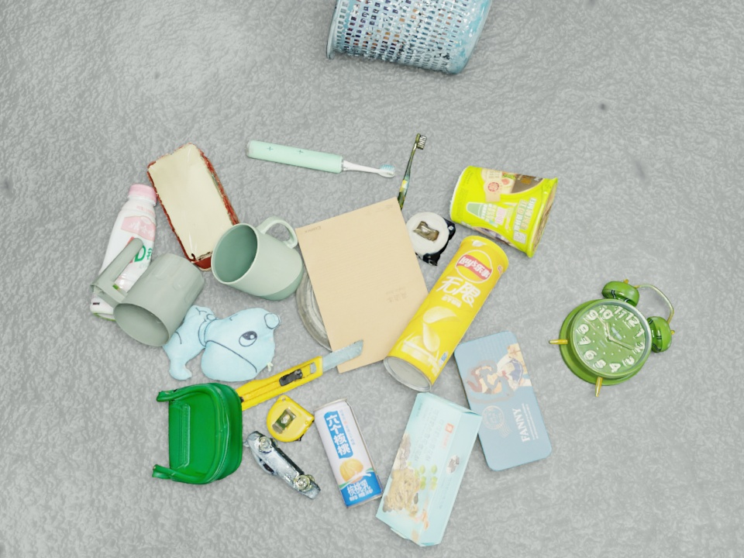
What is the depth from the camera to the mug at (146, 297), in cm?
96.1
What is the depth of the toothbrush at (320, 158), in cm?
104.3
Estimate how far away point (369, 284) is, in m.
0.97
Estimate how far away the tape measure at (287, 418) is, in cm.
96.1
